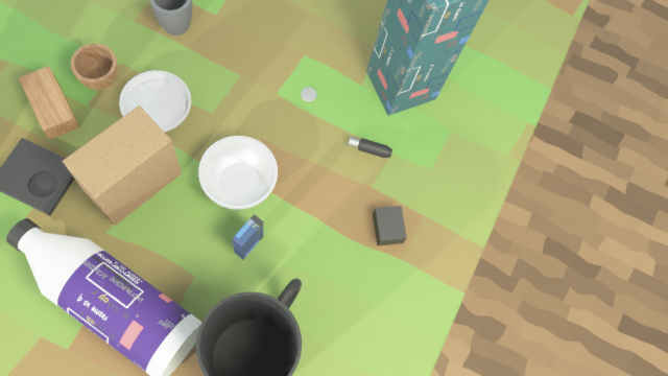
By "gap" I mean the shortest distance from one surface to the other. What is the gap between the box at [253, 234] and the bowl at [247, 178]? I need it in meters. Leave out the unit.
0.016
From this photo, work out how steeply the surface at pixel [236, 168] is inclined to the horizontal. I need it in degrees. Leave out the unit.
1
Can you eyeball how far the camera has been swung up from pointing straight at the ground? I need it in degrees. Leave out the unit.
21
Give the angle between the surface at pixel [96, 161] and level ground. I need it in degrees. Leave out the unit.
0
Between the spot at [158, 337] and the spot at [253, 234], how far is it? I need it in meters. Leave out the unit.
0.131
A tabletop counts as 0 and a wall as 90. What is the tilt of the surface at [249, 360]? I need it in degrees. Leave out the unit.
0
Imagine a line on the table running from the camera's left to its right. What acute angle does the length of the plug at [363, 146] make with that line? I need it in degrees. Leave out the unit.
16
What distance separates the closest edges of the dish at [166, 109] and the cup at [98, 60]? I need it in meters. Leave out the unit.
0.013
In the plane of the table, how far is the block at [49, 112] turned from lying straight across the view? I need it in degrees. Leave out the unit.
60
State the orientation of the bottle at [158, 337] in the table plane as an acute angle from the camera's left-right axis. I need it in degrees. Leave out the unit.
34
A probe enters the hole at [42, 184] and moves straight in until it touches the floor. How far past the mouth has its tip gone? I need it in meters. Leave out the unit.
0.006
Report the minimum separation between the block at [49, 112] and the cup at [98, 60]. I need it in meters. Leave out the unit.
0.020
